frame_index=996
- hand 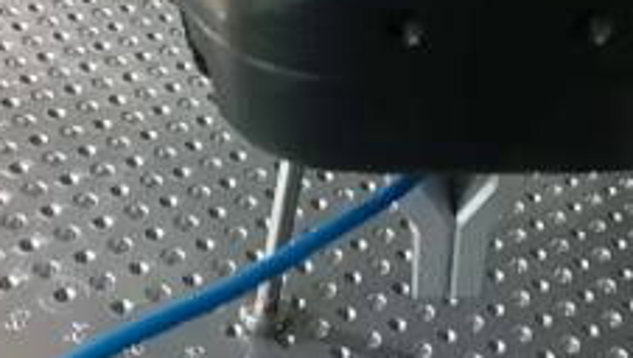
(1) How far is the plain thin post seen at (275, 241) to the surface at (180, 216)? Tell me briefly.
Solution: Somewhere around 76 millimeters.
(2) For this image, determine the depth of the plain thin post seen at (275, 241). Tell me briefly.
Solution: About 287 millimeters.
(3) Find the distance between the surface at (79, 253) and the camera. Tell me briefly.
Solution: The surface at (79, 253) sits about 327 millimeters away.
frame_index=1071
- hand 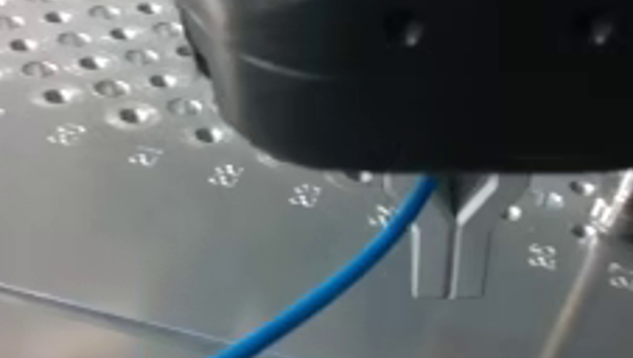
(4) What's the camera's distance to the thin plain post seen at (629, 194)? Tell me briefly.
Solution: That's 212 millimeters.
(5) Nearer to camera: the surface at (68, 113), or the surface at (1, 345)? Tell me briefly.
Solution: The closer one is the surface at (1, 345).
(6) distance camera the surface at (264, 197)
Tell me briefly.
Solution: 206 millimeters or so.
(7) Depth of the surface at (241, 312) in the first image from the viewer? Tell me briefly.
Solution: The depth is 311 millimeters.
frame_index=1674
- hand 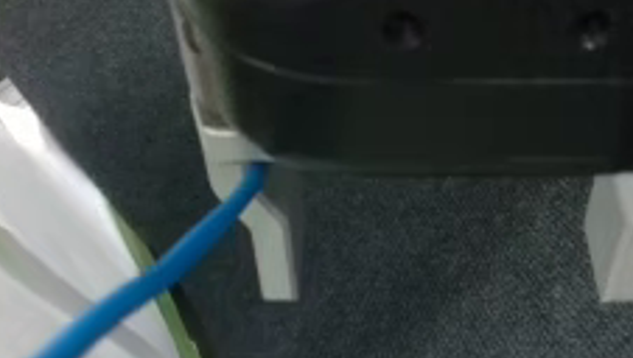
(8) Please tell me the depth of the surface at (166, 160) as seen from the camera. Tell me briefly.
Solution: Estimated at 803 millimeters.
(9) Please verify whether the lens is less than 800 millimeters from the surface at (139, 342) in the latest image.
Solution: yes
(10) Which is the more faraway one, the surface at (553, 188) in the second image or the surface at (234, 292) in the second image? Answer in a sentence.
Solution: The surface at (553, 188) in the second image lies farther out.
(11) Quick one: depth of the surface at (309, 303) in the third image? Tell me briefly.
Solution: Estimated at 682 millimeters.
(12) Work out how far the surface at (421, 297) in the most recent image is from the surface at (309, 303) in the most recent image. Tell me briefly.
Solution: About 124 millimeters.
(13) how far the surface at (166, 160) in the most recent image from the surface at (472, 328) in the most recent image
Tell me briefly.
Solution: 381 millimeters
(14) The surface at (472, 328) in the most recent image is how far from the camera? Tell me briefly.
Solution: 525 millimeters from the camera.
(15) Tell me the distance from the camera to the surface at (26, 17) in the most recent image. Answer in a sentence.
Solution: The surface at (26, 17) in the most recent image sits about 811 millimeters away.
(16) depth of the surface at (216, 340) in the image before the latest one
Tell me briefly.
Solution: 166 millimeters from the camera.
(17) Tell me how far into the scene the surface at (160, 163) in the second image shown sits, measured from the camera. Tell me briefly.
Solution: Its depth is about 211 millimeters.
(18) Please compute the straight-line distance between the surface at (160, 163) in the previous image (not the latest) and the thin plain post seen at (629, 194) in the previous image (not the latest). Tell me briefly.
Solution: ~117 millimeters
